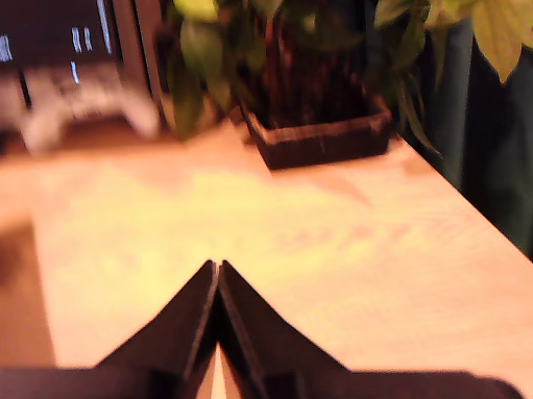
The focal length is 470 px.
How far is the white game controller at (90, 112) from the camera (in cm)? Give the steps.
Real span ≈ 15.5 cm
Edge pixels: (21, 122), (155, 104)
Span in the image = √((155 − 21)² + (122 − 104)²) = 135 px
Distance = focal length × real span ÷ span in the image = 470 × 15.5 ÷ 135 = 54.0 cm
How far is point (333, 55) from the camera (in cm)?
47.4
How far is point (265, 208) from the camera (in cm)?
40.4
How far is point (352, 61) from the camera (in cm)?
47.8
